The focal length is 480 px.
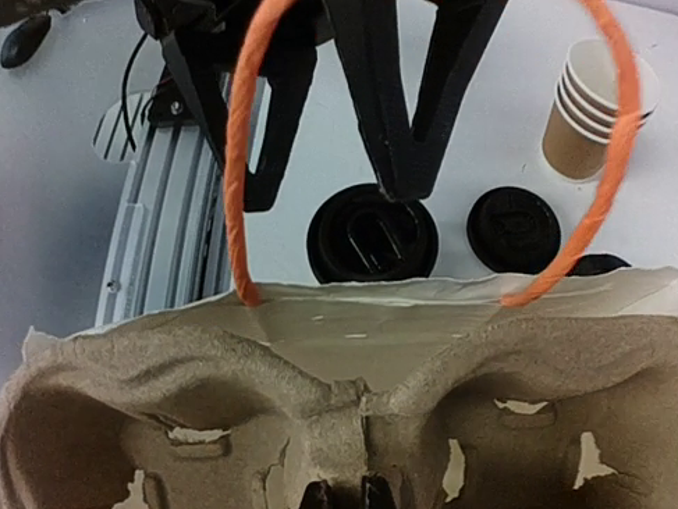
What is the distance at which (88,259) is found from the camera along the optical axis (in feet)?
1.395

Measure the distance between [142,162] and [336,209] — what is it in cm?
25.1

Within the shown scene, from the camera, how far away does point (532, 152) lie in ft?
1.493

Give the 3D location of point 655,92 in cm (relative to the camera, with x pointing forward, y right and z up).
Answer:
(32.2, 26.2, 13.6)

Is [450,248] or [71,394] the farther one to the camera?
[450,248]

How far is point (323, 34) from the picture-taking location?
18.7 centimetres

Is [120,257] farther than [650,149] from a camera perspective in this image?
No

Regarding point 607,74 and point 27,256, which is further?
point 27,256

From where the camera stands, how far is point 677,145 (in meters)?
0.454

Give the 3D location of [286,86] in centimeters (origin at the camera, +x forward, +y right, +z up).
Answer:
(19.4, -2.3, 7.1)

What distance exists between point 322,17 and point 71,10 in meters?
0.646

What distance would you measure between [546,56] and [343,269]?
40.6 cm

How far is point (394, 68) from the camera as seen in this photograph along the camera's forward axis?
4.27 inches

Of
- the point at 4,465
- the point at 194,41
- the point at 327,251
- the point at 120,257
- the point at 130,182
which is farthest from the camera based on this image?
the point at 130,182

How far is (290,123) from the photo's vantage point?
19.4 centimetres

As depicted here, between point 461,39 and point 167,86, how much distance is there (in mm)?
444

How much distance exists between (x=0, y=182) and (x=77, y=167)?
0.119 meters

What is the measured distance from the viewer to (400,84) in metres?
0.110

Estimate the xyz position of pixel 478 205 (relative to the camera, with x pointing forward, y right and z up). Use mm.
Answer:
(423, 127, 45)

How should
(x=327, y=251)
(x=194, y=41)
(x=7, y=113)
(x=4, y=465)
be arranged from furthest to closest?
(x=7, y=113) > (x=327, y=251) > (x=194, y=41) > (x=4, y=465)

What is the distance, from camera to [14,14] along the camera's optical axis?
0.101m

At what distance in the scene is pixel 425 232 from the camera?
1.031 ft

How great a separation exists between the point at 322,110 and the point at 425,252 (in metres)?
0.241
